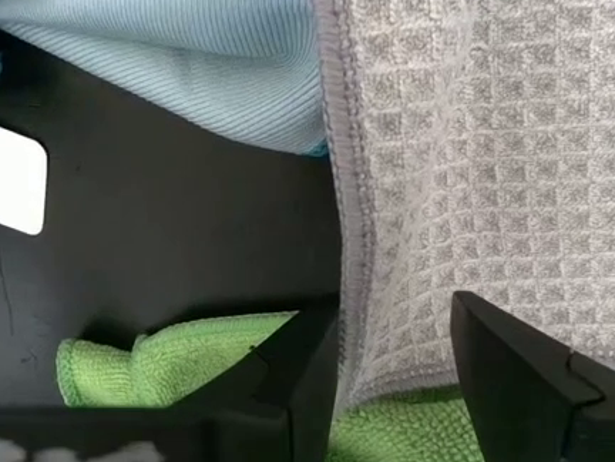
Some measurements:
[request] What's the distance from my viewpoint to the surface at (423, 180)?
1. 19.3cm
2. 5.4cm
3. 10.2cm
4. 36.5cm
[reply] 3
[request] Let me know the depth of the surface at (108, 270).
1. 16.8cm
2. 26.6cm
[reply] 1
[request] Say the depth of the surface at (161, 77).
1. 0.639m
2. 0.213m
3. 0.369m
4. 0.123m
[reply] 4
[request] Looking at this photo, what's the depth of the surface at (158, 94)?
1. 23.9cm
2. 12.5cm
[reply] 2
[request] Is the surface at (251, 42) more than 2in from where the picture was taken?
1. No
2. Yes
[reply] 2
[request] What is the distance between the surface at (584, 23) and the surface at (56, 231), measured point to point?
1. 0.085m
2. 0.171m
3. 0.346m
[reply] 2
